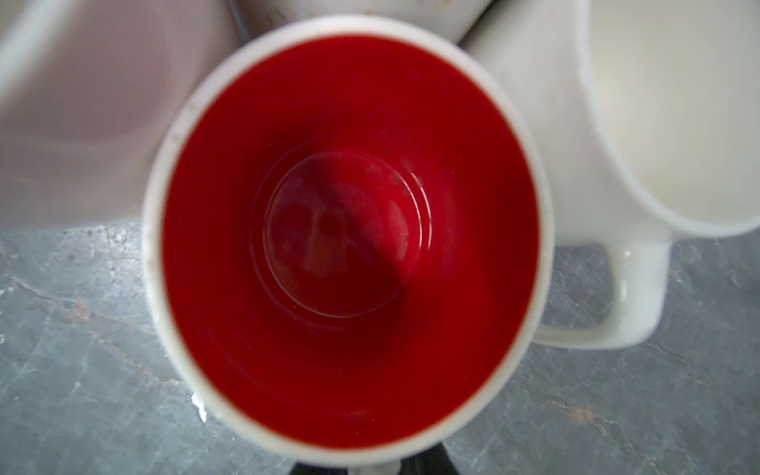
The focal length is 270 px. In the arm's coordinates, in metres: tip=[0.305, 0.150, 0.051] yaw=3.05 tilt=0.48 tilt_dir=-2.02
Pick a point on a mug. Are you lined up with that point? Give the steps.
Mug: pixel (104, 66)
Going straight down, the gripper lands at: (352, 338)
Offset right in the picture ≈ -0.053 m
Offset up in the picture ≈ 0.078 m
Picture right, in the arm's axes = (cos(yaw), sin(yaw)) = (cos(3.05), sin(3.05)) = (-0.996, 0.091)
Picture up, in the arm's axes = (-sin(yaw), cos(yaw)) = (-0.091, -0.996)
Move = offset right * picture right + offset up * picture up = -0.053 * (-0.996, 0.091) + 0.078 * (-0.091, -0.996) = (0.046, -0.083) m
New position = tip + move = (0.305, 0.150) + (0.046, -0.083) = (0.351, 0.067) m
Distance to move = sqrt(0.046^2 + (-0.083)^2) = 0.095 m
Lined up (within 0.02 m)? 0.095 >= 0.02, so no
